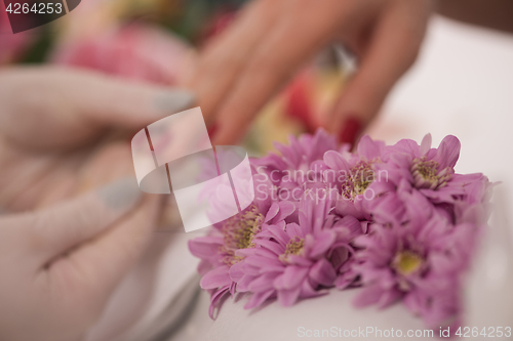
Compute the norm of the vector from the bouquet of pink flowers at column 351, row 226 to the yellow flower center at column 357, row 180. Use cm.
2.9 centimetres
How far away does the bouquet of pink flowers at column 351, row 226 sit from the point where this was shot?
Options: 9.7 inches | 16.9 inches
9.7 inches
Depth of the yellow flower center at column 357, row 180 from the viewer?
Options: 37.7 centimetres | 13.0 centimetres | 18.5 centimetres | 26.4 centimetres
26.4 centimetres
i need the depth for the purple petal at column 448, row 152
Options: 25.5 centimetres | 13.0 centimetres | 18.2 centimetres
25.5 centimetres
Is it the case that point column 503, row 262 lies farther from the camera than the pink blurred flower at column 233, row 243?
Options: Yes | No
No
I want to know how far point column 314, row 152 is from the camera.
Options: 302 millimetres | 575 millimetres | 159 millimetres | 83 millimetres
302 millimetres
